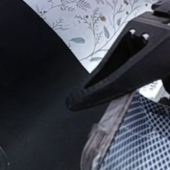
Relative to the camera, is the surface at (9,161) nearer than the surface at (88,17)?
Yes.
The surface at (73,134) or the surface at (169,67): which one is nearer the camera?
The surface at (169,67), it seems.
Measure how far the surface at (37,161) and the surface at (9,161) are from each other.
Estimated: 0.033 metres.
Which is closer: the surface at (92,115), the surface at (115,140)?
The surface at (115,140) is closer.
